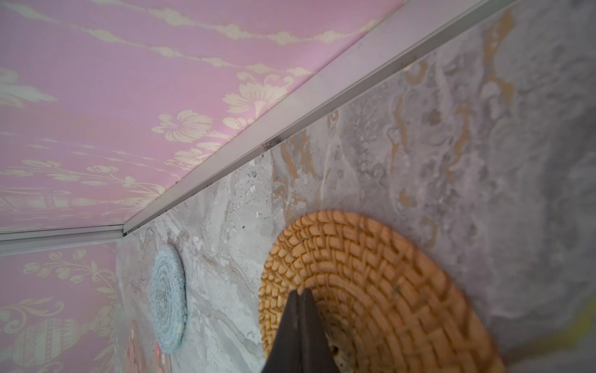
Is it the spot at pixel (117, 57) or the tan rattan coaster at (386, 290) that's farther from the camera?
The spot at pixel (117, 57), it's more distant.
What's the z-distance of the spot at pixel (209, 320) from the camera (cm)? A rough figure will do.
Its depth is about 17 centimetres.
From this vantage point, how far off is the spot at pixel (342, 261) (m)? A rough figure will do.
The spot at pixel (342, 261) sits about 0.08 metres away.
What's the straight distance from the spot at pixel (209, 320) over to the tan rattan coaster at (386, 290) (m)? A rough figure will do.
Straight line: 0.16 metres.
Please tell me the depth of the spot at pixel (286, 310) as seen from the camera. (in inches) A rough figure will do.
Around 3 inches.
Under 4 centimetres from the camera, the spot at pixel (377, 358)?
No
